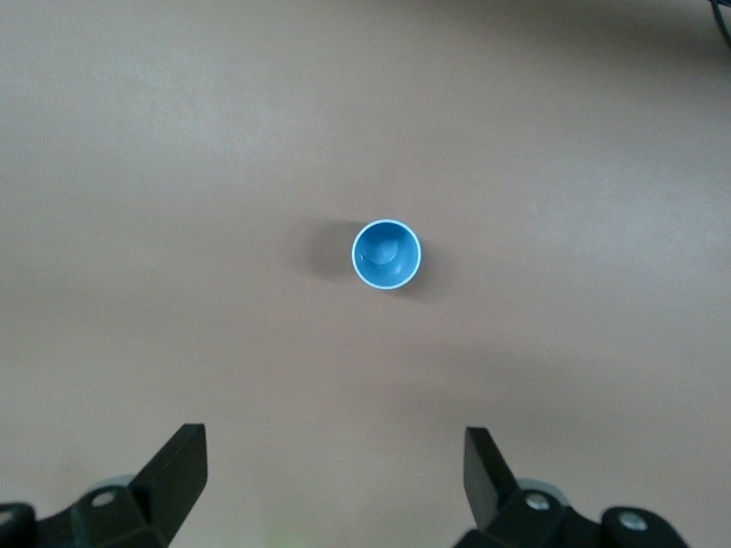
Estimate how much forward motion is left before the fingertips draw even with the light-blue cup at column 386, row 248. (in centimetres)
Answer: Around 44.4 centimetres forward.
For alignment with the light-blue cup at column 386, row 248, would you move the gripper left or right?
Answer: Should be right.
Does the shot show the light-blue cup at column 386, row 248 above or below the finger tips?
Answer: In the shot, the light-blue cup at column 386, row 248 is above the finger tips.
